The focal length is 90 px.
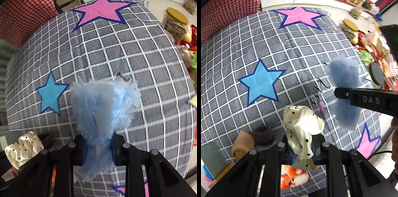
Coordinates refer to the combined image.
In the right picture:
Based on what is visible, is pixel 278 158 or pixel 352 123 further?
pixel 352 123

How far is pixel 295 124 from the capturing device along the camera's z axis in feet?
0.271

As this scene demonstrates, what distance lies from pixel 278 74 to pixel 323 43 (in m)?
0.179

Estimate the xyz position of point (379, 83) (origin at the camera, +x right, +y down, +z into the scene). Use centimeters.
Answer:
(32.8, -6.8, 27.6)

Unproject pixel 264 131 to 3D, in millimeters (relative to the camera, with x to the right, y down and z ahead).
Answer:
(-87, 80, 207)

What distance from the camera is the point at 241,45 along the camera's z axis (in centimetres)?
22.0

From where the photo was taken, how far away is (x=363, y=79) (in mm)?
269

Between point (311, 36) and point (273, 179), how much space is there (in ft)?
1.117

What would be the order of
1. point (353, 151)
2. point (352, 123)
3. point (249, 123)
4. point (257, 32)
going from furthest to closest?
point (257, 32) → point (249, 123) → point (352, 123) → point (353, 151)

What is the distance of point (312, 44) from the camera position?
25.4 cm

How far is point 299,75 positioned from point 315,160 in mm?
206

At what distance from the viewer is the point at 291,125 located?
83 mm

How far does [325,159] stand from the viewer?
0.207 feet

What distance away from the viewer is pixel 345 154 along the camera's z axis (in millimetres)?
64

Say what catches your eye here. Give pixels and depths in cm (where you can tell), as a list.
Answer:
- dark maroon scrunchie [263,135]: 20.6 cm
- red checked cushion [221,16]
- grey checked cloth [244,45]: 22.1 cm

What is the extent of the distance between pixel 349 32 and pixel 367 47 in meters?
0.282

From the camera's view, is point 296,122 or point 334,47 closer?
point 296,122

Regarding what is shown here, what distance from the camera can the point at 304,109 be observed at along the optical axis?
0.099 meters
